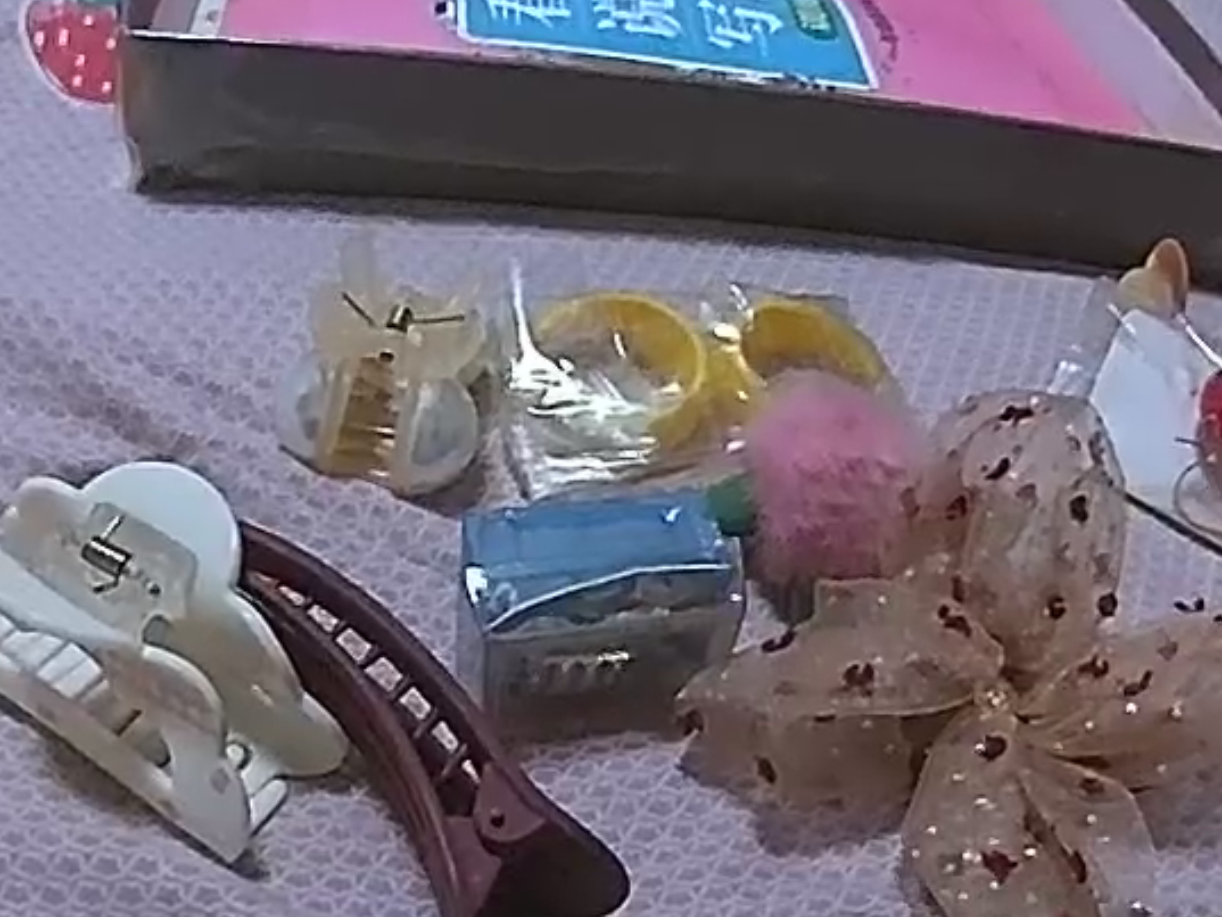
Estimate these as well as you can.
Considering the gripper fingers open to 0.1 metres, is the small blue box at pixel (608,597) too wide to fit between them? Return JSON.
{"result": false}
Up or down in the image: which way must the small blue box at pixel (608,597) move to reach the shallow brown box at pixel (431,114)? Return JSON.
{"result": "up"}
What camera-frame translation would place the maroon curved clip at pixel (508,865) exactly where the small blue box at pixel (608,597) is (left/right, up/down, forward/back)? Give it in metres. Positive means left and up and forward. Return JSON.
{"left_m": -0.017, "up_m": 0.037, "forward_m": 0.027}
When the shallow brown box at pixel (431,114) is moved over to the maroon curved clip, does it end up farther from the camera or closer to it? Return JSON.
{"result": "closer"}
